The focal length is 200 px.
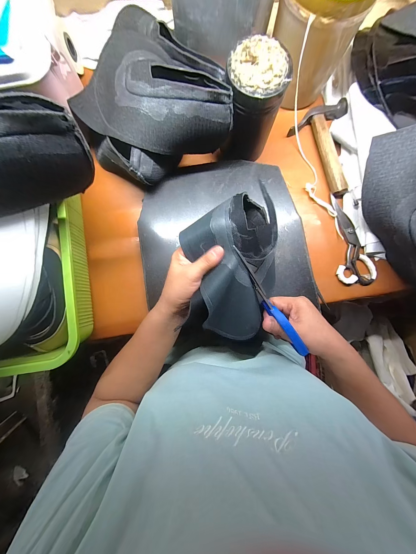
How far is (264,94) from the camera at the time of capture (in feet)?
0.91

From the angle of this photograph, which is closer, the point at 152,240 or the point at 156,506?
the point at 156,506

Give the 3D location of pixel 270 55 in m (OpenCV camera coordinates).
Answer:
(0.086, -0.304, 0.275)

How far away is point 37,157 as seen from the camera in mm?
199

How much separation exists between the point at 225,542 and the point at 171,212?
41.2 centimetres

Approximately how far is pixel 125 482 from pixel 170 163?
45.3 cm

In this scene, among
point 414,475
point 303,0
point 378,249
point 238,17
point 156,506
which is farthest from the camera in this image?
point 378,249

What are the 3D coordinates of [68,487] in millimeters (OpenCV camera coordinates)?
(-130, 196, 187)

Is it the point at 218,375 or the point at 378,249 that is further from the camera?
the point at 378,249

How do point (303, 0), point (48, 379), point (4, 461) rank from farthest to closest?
point (4, 461), point (48, 379), point (303, 0)

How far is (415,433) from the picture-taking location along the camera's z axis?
0.28 meters

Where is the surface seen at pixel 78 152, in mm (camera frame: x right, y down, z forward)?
(-138, -133, 213)

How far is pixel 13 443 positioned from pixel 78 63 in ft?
4.67

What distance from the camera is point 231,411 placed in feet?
0.77

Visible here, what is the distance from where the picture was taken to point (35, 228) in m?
0.26

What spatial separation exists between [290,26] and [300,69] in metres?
0.06

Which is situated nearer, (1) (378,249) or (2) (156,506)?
(2) (156,506)

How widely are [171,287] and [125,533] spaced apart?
218 mm

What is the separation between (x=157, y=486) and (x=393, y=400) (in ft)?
1.05

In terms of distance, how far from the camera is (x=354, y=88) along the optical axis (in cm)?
36.0

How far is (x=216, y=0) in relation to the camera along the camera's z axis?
0.30m

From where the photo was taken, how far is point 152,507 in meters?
0.16

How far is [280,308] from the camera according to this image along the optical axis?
0.31 metres
